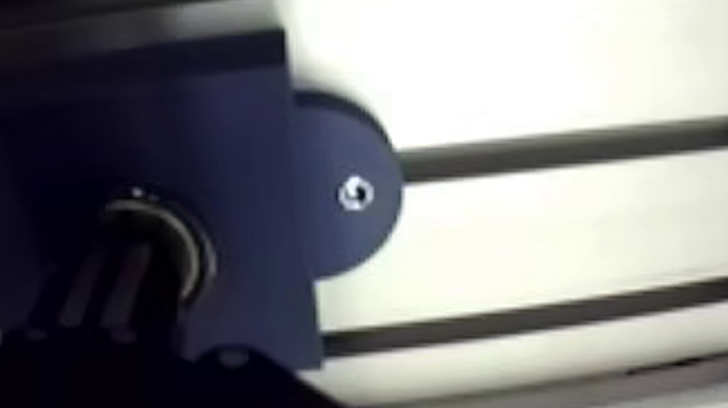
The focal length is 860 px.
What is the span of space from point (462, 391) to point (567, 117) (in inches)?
3.34

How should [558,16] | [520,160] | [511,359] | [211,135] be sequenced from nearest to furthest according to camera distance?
[211,135] < [558,16] < [520,160] < [511,359]

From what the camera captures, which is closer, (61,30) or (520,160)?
(61,30)

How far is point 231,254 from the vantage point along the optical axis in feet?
0.59

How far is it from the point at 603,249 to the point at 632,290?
0.071ft

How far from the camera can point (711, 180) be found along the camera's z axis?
21.5 cm

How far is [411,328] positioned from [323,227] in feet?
0.17

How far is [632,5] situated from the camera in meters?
0.19

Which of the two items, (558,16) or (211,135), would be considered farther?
(558,16)

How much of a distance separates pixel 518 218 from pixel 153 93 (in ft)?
0.32

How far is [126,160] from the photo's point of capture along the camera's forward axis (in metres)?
0.17

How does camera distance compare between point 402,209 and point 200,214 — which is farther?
point 402,209

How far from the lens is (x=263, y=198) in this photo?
0.573 feet

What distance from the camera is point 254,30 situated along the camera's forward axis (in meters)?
0.18

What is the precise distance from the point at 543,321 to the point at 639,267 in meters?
0.03

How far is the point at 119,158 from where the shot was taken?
167 mm

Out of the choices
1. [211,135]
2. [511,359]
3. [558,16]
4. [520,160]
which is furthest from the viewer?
[511,359]

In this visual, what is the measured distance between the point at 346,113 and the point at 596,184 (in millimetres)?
69

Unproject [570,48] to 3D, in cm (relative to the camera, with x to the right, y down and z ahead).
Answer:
(4.8, -3.6, 19.4)

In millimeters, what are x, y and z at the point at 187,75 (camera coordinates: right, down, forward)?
(-34, -25, 163)

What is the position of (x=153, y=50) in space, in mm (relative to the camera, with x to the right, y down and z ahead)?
(-44, -33, 177)

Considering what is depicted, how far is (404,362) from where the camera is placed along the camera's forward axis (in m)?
0.23

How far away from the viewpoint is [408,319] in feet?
0.74
